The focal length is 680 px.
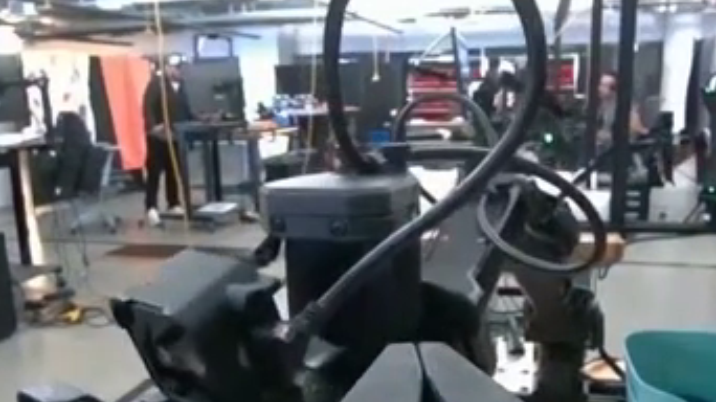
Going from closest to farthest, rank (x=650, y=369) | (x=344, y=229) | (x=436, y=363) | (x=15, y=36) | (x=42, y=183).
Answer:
(x=436, y=363) < (x=344, y=229) < (x=650, y=369) < (x=42, y=183) < (x=15, y=36)

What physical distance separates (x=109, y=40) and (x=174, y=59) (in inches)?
22.13

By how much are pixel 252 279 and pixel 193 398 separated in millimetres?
44

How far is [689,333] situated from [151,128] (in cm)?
503.8

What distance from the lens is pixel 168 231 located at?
223.54 inches

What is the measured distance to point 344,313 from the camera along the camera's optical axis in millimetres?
257

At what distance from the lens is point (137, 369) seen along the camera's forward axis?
321.4 centimetres

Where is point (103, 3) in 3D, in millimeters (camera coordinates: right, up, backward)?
(-2019, 1561, -5518)

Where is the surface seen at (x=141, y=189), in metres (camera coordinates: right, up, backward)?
(-1.843, 0.091, -5.799)

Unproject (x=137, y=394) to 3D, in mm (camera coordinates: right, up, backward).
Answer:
(-980, -859, -2942)

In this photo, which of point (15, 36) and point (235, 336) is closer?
point (235, 336)

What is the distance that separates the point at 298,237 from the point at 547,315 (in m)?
0.564

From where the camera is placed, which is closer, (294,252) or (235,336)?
(235,336)

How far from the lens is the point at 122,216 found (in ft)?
18.750

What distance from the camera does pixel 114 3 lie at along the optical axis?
5536mm

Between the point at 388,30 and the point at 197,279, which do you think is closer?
the point at 197,279

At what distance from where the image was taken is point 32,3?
207.50 inches

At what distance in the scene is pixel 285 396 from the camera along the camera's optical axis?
22.1 cm

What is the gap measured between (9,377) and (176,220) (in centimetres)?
270.5

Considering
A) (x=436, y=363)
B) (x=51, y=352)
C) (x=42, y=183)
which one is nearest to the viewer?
(x=436, y=363)

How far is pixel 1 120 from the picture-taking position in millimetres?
4149

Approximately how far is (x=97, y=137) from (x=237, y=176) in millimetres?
1175

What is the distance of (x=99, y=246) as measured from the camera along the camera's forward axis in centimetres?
539.5
